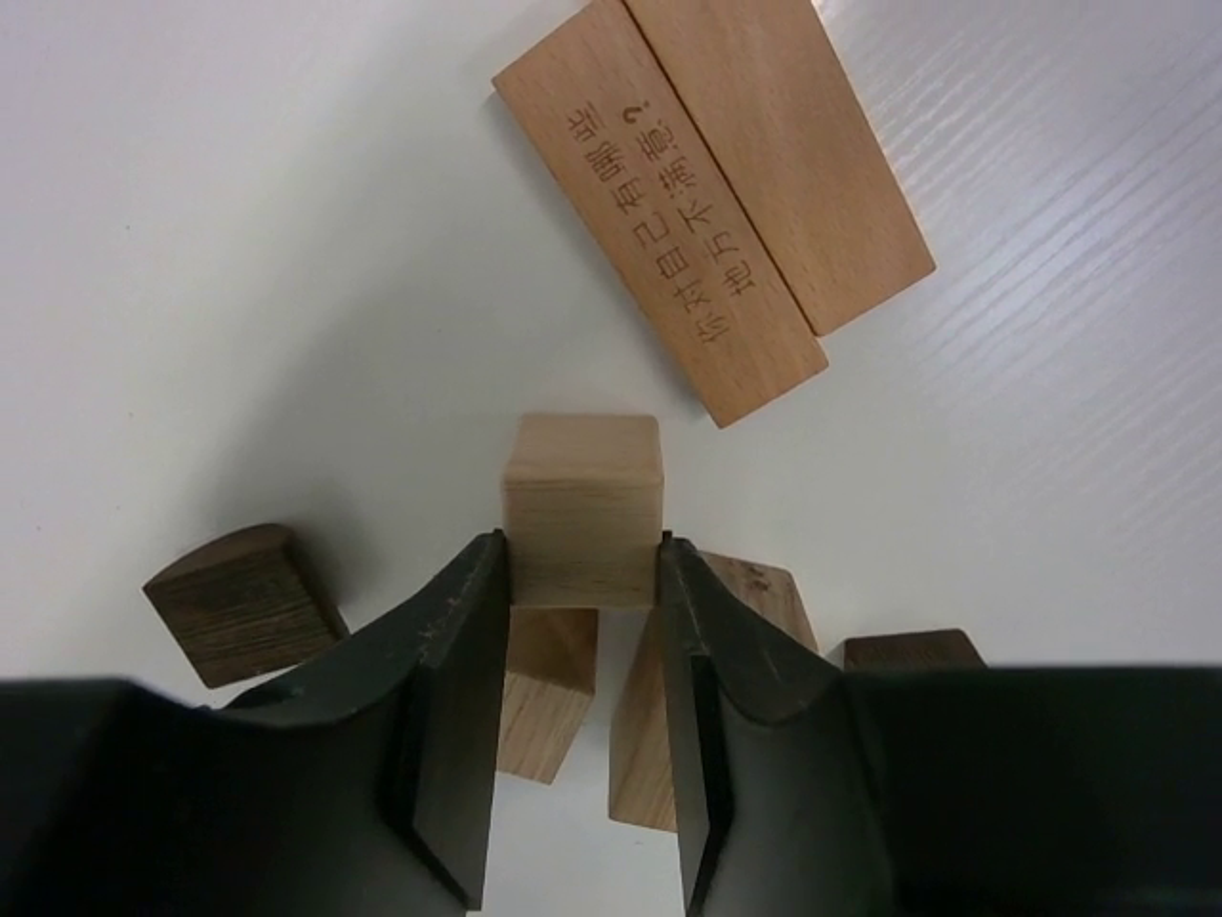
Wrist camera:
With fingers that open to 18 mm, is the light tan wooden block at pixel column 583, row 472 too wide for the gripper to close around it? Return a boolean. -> true
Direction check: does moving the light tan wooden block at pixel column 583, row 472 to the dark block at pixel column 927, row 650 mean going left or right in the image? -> right
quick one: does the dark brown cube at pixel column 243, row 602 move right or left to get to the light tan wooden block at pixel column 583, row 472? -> right
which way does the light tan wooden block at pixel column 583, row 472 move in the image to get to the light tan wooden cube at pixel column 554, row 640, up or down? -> down
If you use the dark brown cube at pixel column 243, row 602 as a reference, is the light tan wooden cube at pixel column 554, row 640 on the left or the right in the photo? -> right
